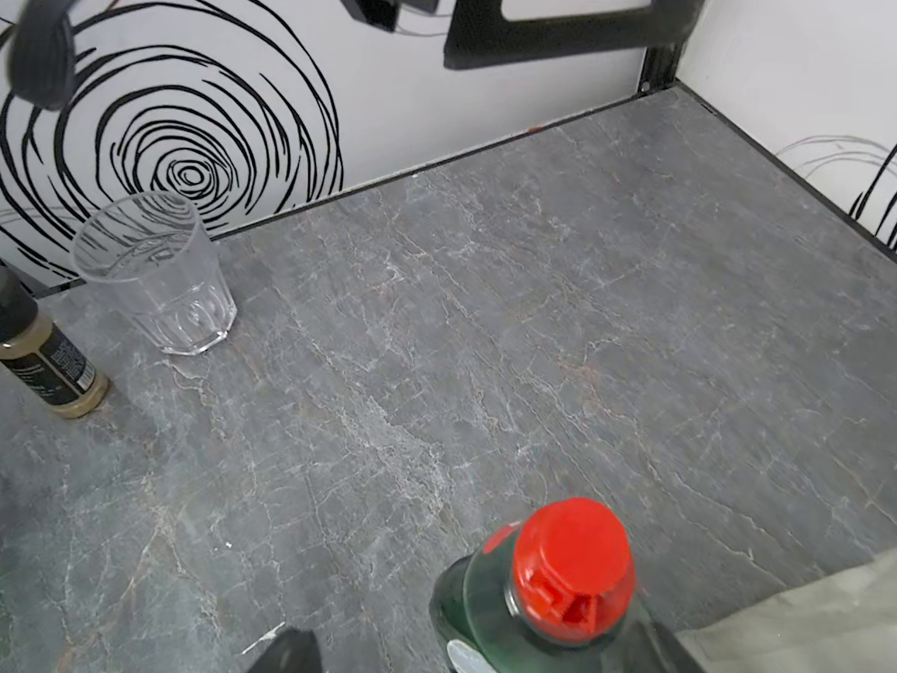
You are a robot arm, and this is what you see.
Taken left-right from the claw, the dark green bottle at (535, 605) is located 0.014 m to the right.
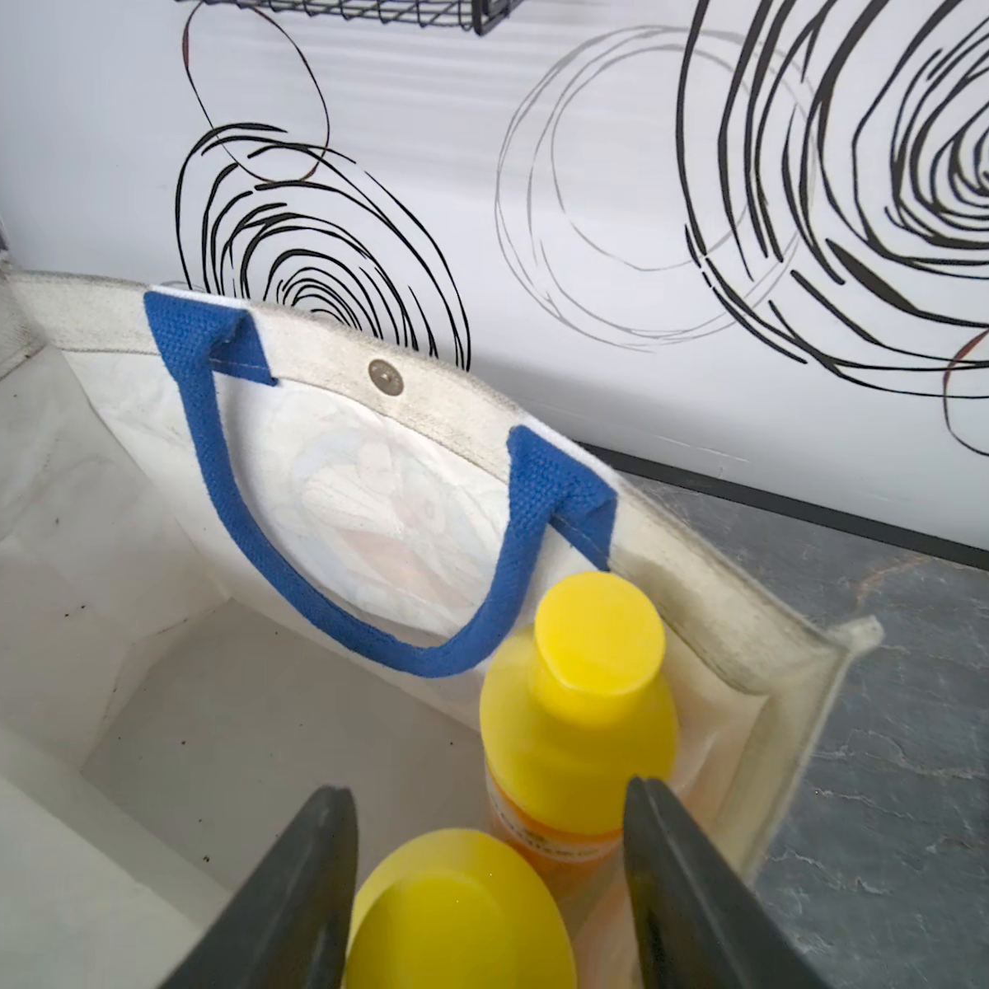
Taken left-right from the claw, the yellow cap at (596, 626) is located 0.022 m to the right.
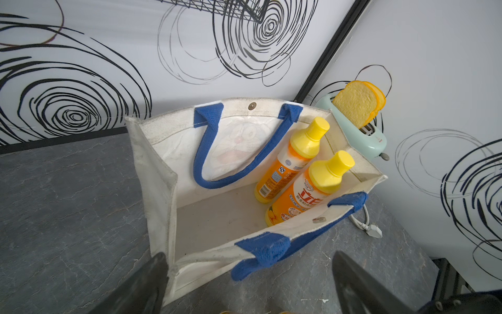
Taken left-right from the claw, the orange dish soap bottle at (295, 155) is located 0.081 m to the right.
